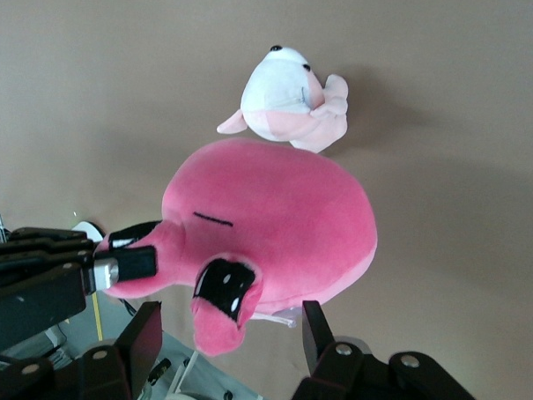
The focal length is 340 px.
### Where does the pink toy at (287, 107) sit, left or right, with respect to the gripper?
I'd say right.

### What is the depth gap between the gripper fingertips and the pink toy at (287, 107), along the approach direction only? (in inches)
9.6 in ahead.

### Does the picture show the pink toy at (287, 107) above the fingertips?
Yes.

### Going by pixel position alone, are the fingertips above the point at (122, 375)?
Yes.

